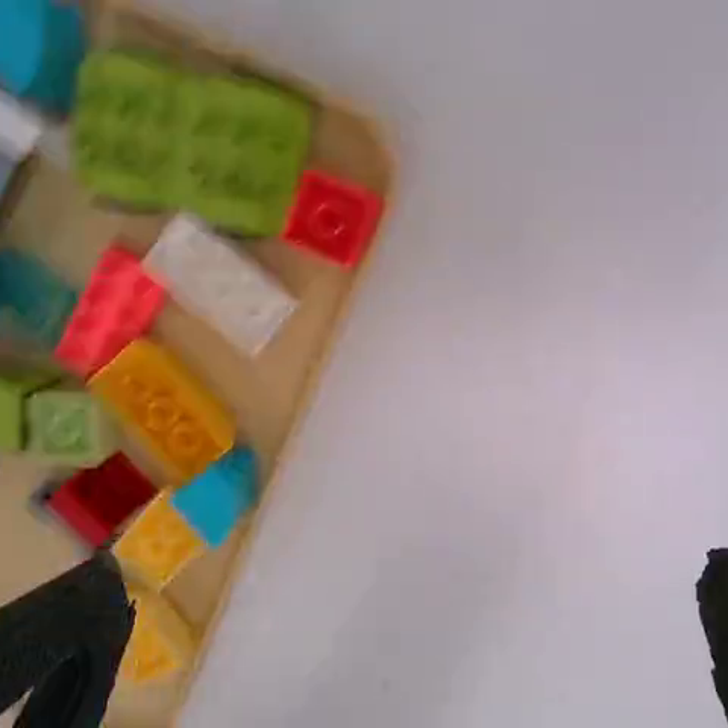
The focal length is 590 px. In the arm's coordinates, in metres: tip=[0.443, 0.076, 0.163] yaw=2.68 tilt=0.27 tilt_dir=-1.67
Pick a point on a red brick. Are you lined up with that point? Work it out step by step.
Red brick: pixel (332, 217)
Where the gripper would land: (454, 363)
Gap right in the picture ≈ -0.050 m
Gap up in the picture ≈ 0.066 m
Picture right, in the arm's axes = (cos(yaw), sin(yaw)) = (cos(2.68), sin(2.68)) = (-0.895, 0.445)
Picture up, in the arm's axes = (-sin(yaw), cos(yaw)) = (-0.445, -0.895)
Move = gap right · picture right + gap up · picture up = -0.050 · (-0.895, 0.445) + 0.066 · (-0.445, -0.895) = (0.015, -0.081) m
Goal = tip + move = (0.443, 0.076) + (0.015, -0.081) = (0.458, -0.005) m
Distance to move = √(0.015² + (-0.081)²) = 0.082 m
Lined up (within 0.02 m)? 0.082 ≥ 0.02, so no
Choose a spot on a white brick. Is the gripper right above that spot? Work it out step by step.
White brick: pixel (220, 282)
Where the gripper would land: (454, 363)
Gap right in the picture ≈ -0.103 m
Gap up in the picture ≈ 0.038 m
Picture right, in the arm's axes = (cos(yaw), sin(yaw)) = (cos(2.68), sin(2.68)) = (-0.895, 0.445)
Picture up, in the arm's axes = (-sin(yaw), cos(yaw)) = (-0.445, -0.895)
Move = gap right · picture right + gap up · picture up = -0.103 · (-0.895, 0.445) + 0.038 · (-0.445, -0.895) = (0.075, -0.080) m
Goal = tip + move = (0.443, 0.076) + (0.075, -0.080) = (0.518, -0.004) m
Distance to move = √(0.075² + (-0.080)²) = 0.110 m
Lined up (within 0.02 m)? 0.110 ≥ 0.02, so no
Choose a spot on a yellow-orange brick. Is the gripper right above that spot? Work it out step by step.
Yellow-orange brick: pixel (166, 407)
Where the gripper would land: (454, 363)
Gap right in the picture ≈ -0.130 m
Gap up in the picture ≈ -0.018 m
Picture right, in the arm's axes = (cos(yaw), sin(yaw)) = (cos(2.68), sin(2.68)) = (-0.895, 0.445)
Picture up, in the arm's axes = (-sin(yaw), cos(yaw)) = (-0.445, -0.895)
Move = gap right · picture right + gap up · picture up = -0.130 · (-0.895, 0.445) + (-0.018) · (-0.445, -0.895) = (0.124, -0.042) m
Goal = tip + move = (0.443, 0.076) + (0.124, -0.042) = (0.567, 0.034) m
Distance to move = √(0.124² + (-0.042)²) = 0.131 m
Lined up (within 0.02 m)? 0.131 ≥ 0.02, so no
